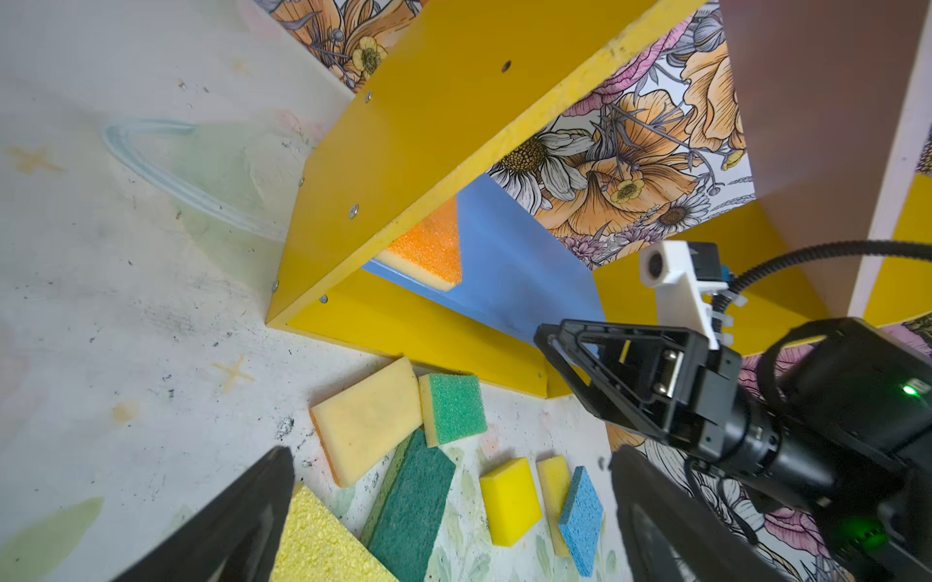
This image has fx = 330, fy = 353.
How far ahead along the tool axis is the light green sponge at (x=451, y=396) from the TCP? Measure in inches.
8.9

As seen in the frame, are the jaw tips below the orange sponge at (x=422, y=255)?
yes

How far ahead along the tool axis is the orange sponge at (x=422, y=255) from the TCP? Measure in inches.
5.9

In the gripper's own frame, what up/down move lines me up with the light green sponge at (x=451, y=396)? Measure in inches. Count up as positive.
-7.9

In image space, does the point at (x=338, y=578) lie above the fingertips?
no

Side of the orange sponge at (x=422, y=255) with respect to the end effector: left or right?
left

